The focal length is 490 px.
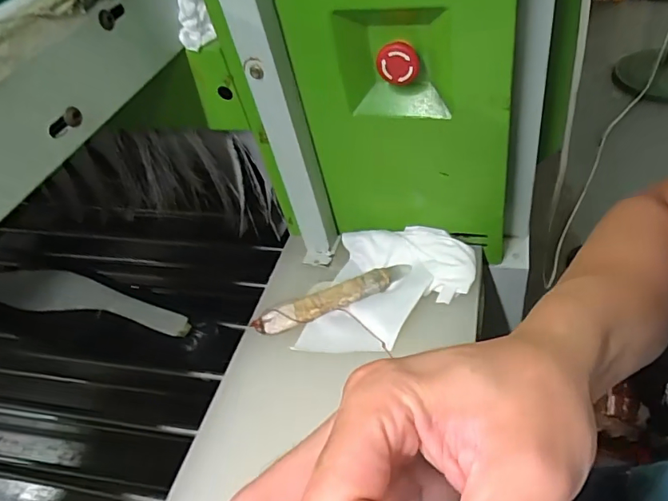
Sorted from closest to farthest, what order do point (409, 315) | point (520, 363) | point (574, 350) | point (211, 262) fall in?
1. point (520, 363)
2. point (574, 350)
3. point (409, 315)
4. point (211, 262)

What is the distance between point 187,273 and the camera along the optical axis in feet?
2.201

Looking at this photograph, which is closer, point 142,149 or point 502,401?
point 502,401

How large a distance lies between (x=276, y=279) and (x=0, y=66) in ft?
1.097

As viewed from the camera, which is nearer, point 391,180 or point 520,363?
point 520,363

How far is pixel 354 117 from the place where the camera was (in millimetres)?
472

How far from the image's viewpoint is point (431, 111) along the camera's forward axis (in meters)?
0.448

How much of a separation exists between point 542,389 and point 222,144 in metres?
0.487

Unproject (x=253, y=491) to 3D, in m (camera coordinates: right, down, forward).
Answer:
(-0.026, 0.082, 0.178)

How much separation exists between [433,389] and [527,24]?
1.203ft

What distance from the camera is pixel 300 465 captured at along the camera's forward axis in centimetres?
18.1

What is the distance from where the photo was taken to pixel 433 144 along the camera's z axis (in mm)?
478

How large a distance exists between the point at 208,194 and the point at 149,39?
228mm

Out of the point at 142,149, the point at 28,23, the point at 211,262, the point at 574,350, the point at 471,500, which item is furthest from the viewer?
the point at 211,262

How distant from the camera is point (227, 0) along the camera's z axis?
39.4 centimetres

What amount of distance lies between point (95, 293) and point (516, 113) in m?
0.505

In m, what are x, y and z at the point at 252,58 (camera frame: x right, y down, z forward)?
(-0.066, -0.161, 0.423)

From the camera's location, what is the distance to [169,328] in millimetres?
586

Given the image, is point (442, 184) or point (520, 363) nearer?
point (520, 363)

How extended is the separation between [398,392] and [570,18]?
17.32 inches

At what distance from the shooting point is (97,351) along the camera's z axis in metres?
0.614

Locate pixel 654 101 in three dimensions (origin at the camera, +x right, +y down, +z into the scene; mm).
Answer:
(1305, -607, 1828)

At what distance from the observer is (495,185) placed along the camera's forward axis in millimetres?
498
